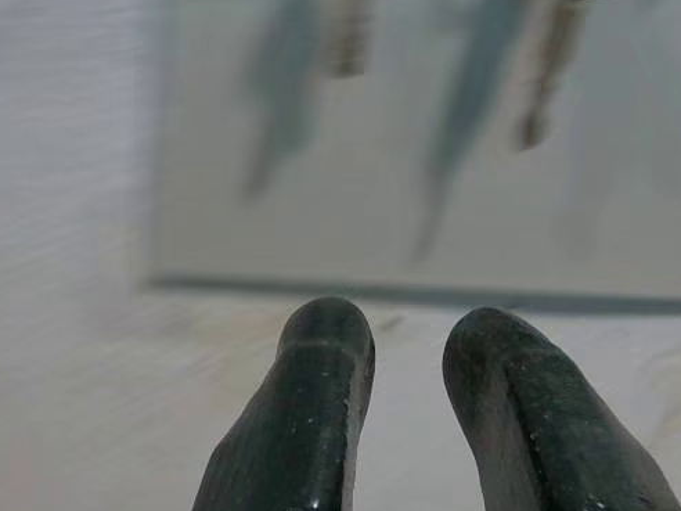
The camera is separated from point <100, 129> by 7 inches.
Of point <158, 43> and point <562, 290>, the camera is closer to point <158, 43>.
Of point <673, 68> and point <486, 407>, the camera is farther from point <673, 68>.
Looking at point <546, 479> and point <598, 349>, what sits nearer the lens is point <546, 479>.
